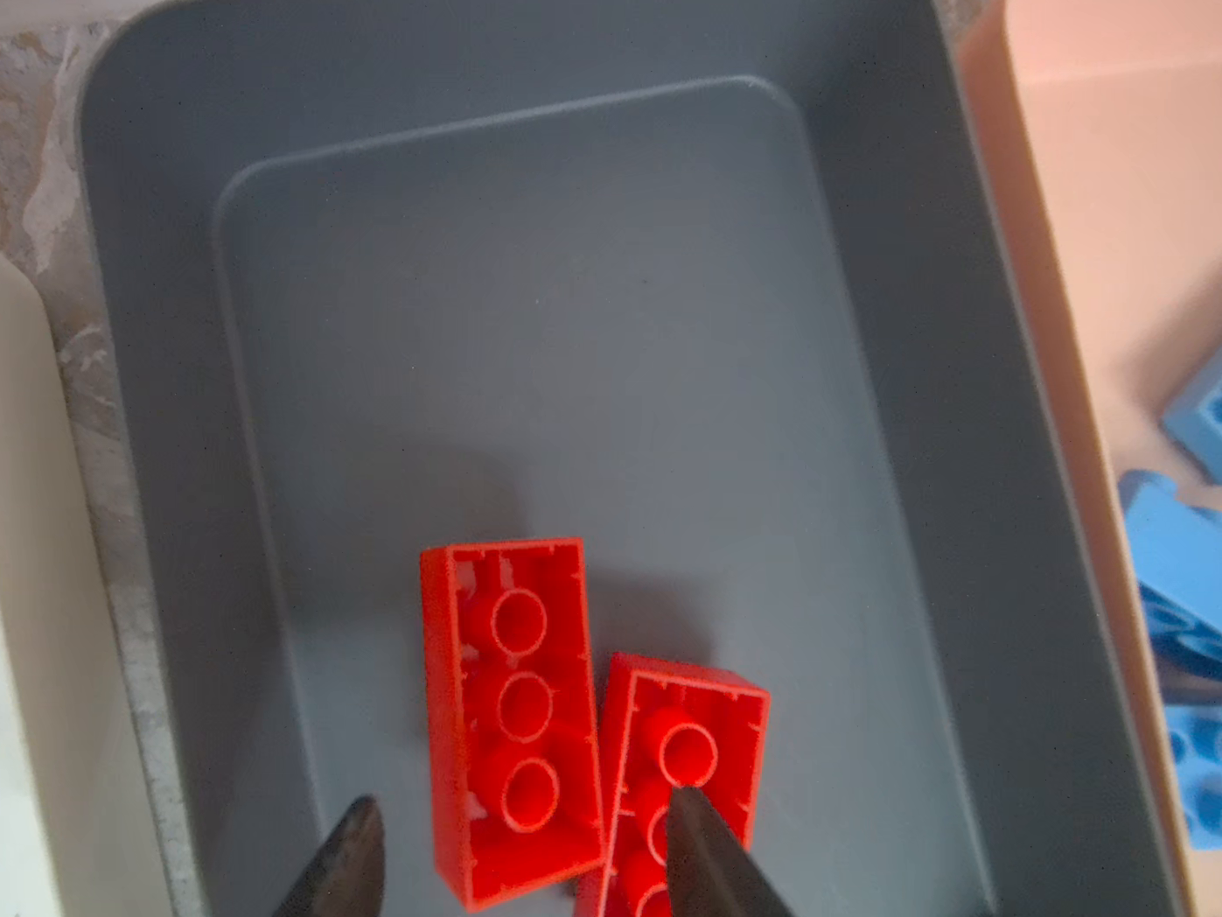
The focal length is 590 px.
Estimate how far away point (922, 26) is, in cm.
13.3
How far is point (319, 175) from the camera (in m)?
0.158
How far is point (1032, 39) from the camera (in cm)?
16.3
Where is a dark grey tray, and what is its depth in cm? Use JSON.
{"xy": [519, 311], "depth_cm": 16.0}
